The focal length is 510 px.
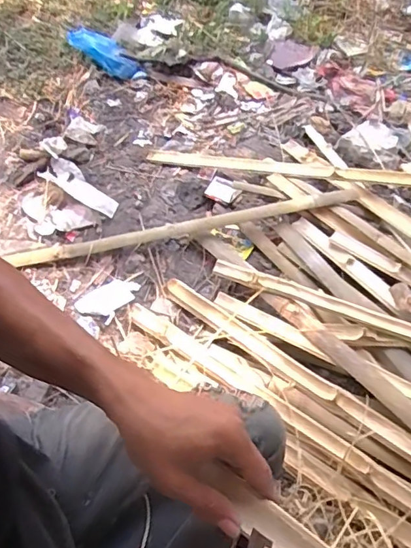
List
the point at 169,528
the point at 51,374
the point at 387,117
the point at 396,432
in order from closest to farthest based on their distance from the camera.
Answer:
the point at 51,374 → the point at 169,528 → the point at 396,432 → the point at 387,117

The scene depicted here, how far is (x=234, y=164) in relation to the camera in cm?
121.4

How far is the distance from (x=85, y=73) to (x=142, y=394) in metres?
1.190

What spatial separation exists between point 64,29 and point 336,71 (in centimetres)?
78.2

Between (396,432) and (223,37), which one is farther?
(223,37)

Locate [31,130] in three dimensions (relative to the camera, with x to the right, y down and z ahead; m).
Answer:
(-0.431, -0.353, 1.270)

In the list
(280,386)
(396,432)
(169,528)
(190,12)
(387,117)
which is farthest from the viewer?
(190,12)

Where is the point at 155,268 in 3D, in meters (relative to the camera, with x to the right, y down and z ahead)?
(-0.104, -0.011, 1.073)

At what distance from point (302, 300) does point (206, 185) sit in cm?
39.2

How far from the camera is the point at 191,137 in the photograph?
1305 mm

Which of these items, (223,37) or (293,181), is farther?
(223,37)

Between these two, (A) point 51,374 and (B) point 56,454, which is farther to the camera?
(B) point 56,454

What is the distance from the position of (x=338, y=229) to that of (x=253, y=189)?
0.219 m

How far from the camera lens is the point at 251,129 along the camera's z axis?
133.6cm

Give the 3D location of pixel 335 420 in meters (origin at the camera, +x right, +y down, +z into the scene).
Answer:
(0.214, 0.241, 0.845)

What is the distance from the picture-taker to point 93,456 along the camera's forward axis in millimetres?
645

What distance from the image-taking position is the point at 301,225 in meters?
1.103

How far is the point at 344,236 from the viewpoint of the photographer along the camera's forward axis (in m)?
1.074

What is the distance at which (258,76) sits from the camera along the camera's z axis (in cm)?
144.4

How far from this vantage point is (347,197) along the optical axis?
3.703 ft

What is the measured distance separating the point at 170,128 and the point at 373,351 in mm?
761

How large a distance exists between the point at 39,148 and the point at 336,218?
0.710 m

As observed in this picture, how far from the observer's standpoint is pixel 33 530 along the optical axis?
53.8 centimetres
